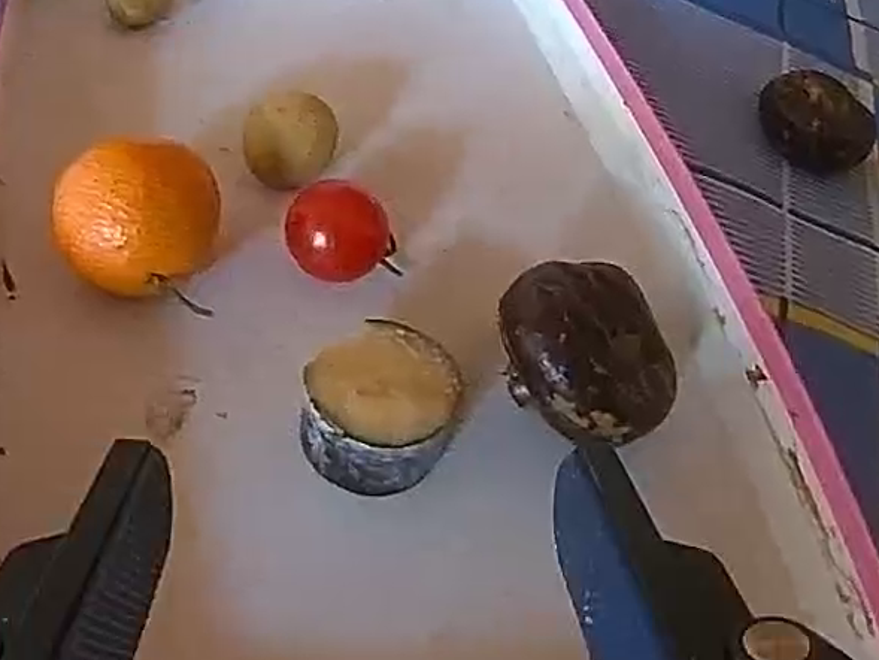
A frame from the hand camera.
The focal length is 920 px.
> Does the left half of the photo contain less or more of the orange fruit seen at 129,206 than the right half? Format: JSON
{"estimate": "more"}
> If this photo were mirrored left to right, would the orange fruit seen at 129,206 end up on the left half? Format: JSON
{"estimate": "no"}
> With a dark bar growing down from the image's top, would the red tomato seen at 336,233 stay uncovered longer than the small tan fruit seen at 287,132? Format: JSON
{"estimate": "yes"}
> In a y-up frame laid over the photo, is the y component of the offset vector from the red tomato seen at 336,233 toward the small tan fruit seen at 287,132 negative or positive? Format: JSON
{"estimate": "positive"}
